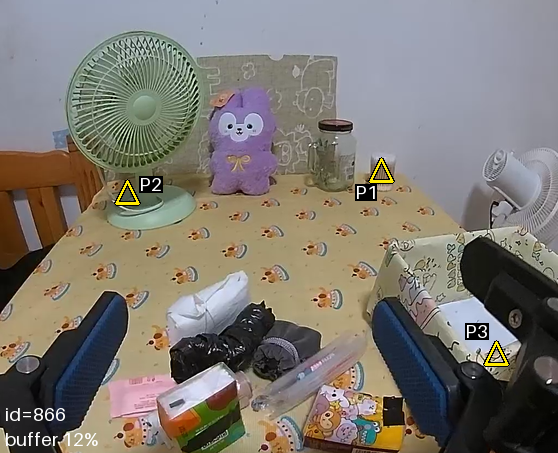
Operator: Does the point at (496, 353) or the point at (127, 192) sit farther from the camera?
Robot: Probably the point at (127, 192).
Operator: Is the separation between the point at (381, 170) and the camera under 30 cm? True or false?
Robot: false
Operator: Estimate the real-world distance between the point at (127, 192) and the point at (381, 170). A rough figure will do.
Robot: Approximately 51 cm.
